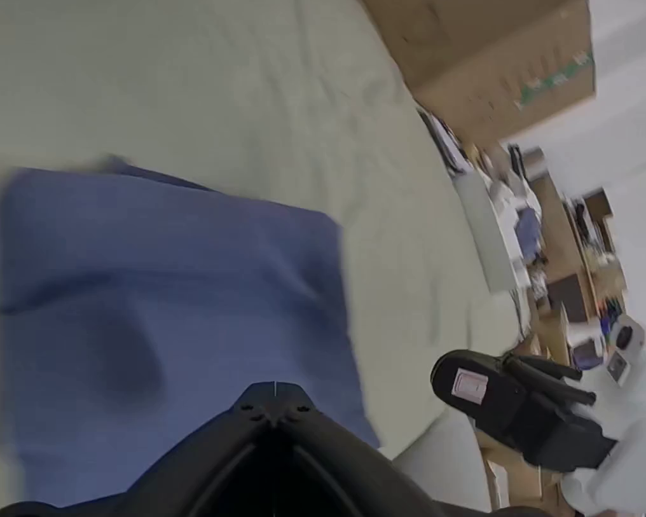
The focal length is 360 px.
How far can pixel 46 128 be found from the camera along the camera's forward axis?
0.514 feet

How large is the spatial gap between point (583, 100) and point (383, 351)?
111.0 centimetres

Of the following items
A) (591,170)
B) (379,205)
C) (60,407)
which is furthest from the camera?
(591,170)

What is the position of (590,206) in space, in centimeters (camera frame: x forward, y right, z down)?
(234.8, 211.3, -35.2)

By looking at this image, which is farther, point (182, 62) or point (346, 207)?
point (346, 207)

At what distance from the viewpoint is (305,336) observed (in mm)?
265

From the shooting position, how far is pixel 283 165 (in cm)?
31.3

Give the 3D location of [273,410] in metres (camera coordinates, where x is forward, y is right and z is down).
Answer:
(0.090, -0.012, 0.040)

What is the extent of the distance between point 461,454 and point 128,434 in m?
0.393

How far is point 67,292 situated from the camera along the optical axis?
0.481 ft

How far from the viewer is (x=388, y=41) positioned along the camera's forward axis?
31.77 inches

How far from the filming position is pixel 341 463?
0.225ft

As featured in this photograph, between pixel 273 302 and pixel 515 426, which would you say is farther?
pixel 273 302

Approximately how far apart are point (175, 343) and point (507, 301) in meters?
0.868

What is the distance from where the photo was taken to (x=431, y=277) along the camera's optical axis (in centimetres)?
49.7

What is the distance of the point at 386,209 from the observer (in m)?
0.446

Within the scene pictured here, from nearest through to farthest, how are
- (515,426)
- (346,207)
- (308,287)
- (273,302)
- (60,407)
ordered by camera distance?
(60,407), (515,426), (273,302), (308,287), (346,207)

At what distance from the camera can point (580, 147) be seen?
2278 millimetres

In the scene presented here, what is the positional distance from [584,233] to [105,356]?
2.710 metres

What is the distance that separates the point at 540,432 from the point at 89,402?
23.8 centimetres

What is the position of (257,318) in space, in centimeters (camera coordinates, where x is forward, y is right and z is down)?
(23.5, -4.3, 4.0)

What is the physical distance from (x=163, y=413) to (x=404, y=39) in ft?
3.016

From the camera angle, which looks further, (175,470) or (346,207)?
(346,207)
